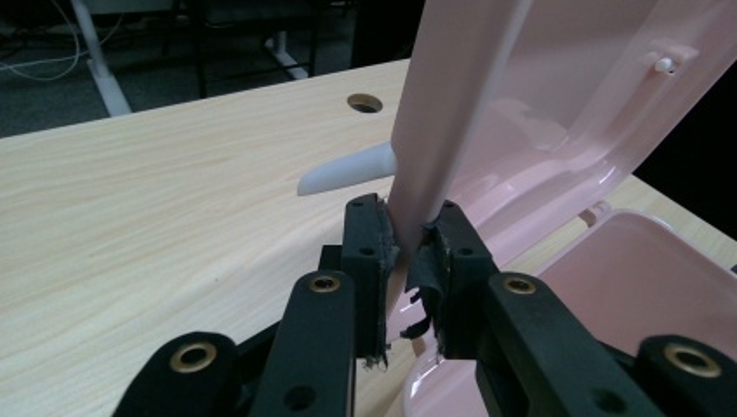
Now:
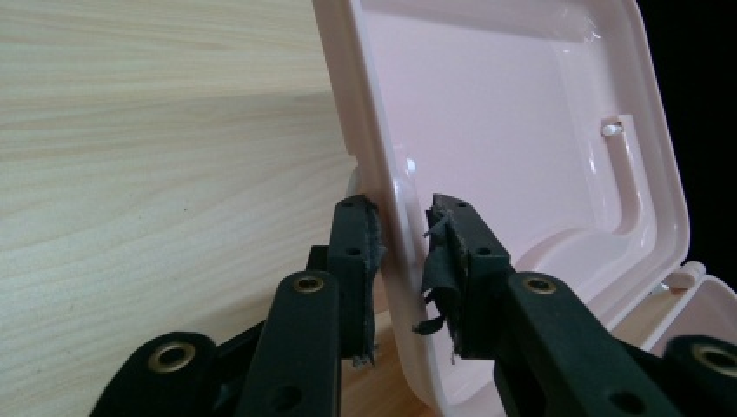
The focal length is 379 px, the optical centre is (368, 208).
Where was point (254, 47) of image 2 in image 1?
[250, 152]
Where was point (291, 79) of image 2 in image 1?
[281, 165]
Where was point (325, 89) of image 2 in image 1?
[310, 165]
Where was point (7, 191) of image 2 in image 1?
[100, 295]
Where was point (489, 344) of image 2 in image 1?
on the gripper
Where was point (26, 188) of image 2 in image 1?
[111, 290]
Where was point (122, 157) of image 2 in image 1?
[168, 254]
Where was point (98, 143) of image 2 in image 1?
[150, 249]
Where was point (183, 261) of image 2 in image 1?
[220, 316]
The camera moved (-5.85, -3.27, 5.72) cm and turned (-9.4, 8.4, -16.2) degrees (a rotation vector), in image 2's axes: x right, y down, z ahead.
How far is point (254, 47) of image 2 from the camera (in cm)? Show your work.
In image 1: (250, 152)
Lens distortion: small
Without the rotation = (250, 152) rotated by (9.4, -8.4, 16.2) degrees = (211, 39)
Disparity in x = 211 − 254 = -43 px
Pixels from centre = 211 − 368 = -157 px
Depth = (focal length × move right − pixels from centre × move ahead) ÷ disparity = (379 × (-5.85) − (-157) × 5.72) ÷ (-43) = (-2217.15 − (-898.04)) ÷ (-43) = -1319.11 ÷ (-43) = 30.7 cm
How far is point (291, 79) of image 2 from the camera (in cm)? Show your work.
In image 1: (281, 165)
Lens distortion: small
Without the rotation = (281, 165) rotated by (9.4, -8.4, 16.2) degrees = (242, 64)
Disparity in x = 242 − 291 = -49 px
Pixels from centre = 242 − 368 = -126 px
Depth = (focal length × move right − pixels from centre × move ahead) ÷ disparity = (379 × (-5.85) − (-126) × 5.72) ÷ (-49) = (-2217.15 − (-720.72)) ÷ (-49) = -1496.43 ÷ (-49) = 30.5 cm
